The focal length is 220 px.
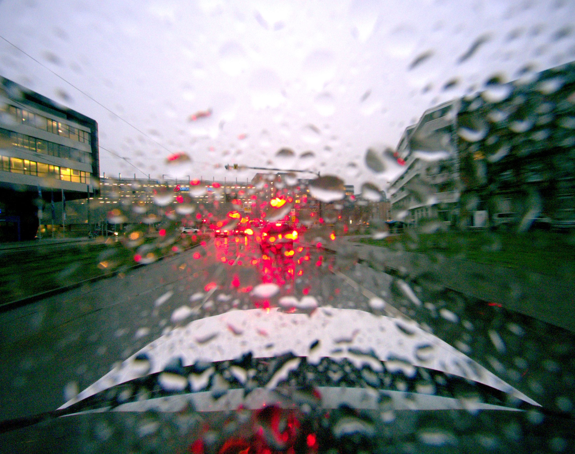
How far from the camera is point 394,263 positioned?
301 inches

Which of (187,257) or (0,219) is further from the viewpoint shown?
(0,219)

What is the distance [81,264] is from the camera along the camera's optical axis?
878 cm

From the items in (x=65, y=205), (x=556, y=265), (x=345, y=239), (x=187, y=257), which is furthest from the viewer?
(x=65, y=205)

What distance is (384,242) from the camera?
14231mm

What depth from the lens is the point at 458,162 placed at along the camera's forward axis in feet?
31.4

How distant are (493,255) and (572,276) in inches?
132

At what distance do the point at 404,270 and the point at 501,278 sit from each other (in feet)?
6.92

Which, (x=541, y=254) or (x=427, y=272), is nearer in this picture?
(x=427, y=272)

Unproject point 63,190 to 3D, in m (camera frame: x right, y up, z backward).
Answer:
(-39.12, 5.92, -36.86)

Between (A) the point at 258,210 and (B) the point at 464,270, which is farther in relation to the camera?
(A) the point at 258,210

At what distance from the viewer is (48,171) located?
3457cm

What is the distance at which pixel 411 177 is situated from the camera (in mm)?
42036

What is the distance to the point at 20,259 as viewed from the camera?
11.6 metres

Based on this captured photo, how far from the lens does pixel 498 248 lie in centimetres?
928

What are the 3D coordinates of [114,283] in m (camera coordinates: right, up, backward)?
(-4.89, -1.59, -5.95)

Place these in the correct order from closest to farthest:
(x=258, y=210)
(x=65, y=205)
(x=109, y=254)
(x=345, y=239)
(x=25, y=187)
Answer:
(x=109, y=254) < (x=345, y=239) < (x=65, y=205) < (x=25, y=187) < (x=258, y=210)

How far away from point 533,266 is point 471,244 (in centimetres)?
598

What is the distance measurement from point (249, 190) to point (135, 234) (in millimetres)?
25812

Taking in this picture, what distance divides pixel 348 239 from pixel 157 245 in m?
15.9

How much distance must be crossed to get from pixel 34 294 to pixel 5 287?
1.78 meters

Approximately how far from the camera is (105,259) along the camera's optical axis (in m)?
10.3

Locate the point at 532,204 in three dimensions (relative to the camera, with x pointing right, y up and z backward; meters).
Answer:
(29.42, 2.59, -26.26)
